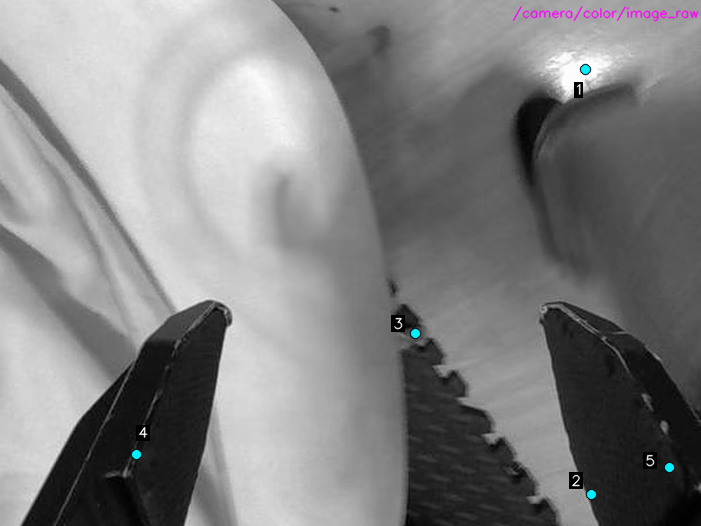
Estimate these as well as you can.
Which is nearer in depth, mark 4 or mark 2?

mark 4

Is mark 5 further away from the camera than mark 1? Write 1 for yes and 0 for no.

0

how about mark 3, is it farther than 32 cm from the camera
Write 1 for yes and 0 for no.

1

